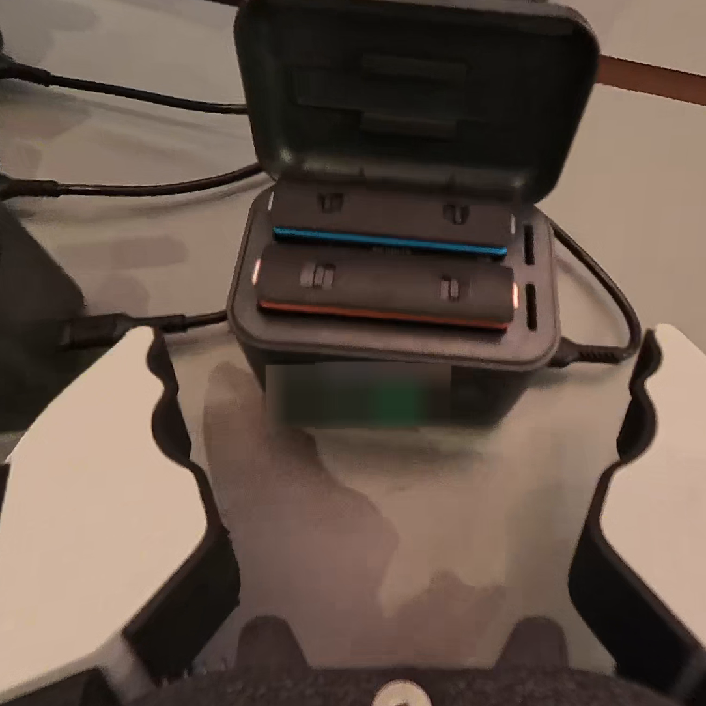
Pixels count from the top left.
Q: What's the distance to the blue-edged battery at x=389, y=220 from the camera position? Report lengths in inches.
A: I'd estimate 4.8 inches.
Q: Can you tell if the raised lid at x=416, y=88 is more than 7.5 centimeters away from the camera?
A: yes
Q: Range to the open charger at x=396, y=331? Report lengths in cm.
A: 11.7 centimeters from the camera.
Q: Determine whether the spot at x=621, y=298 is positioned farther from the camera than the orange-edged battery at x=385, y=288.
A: yes
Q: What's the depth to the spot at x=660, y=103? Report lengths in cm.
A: The spot at x=660, y=103 sits about 21.2 centimeters away.
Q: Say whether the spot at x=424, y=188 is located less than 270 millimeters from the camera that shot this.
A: yes
